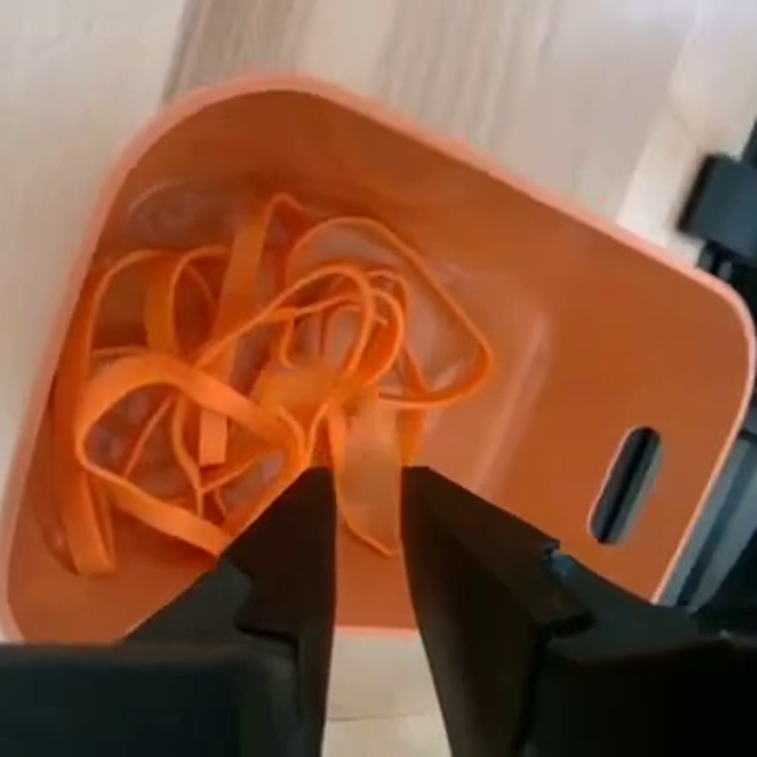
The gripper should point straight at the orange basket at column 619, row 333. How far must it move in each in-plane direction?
7.2 centimetres right; 0.8 centimetres up
